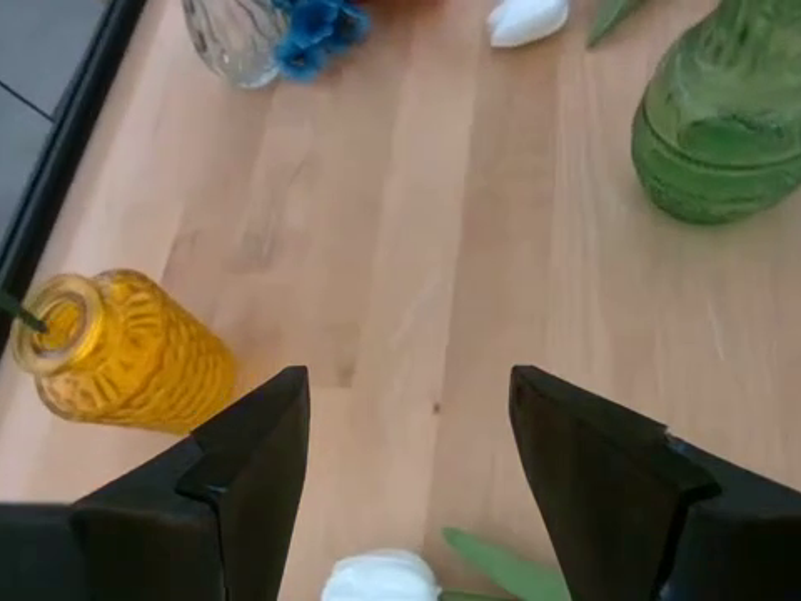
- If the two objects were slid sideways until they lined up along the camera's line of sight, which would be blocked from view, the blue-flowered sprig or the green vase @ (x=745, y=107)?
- the blue-flowered sprig
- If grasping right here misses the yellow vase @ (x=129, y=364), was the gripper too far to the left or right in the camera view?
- right
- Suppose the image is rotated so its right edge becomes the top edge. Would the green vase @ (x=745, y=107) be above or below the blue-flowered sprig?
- above
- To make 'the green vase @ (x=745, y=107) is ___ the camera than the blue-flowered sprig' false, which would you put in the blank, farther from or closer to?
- farther from
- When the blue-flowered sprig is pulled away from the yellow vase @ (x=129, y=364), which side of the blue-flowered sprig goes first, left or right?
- right
